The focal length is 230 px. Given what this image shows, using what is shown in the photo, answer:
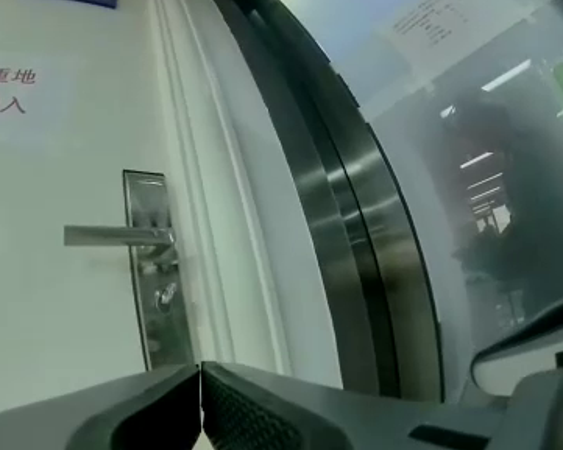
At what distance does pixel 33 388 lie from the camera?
0.121 meters

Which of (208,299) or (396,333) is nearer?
(208,299)

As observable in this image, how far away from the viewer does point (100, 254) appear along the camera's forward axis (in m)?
0.236

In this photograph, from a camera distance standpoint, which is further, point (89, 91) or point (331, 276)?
point (331, 276)

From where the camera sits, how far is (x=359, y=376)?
436mm

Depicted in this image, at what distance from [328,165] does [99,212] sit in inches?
19.09

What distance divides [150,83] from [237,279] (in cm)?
44.1

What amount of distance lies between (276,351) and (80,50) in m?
0.679

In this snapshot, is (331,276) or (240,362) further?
(331,276)

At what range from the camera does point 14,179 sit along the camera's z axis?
0.577 ft

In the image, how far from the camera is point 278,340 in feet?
1.079

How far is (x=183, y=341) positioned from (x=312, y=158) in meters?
0.463

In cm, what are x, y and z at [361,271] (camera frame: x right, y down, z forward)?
(16.5, 9.2, 49.8)

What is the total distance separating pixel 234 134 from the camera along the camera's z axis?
0.436m

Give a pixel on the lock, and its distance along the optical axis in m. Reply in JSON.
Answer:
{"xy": [158, 274], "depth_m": 0.279}

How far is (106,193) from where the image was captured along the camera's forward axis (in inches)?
10.61

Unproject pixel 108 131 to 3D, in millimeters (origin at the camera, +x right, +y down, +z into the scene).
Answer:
(-267, -164, 304)

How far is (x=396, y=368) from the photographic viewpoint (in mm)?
485
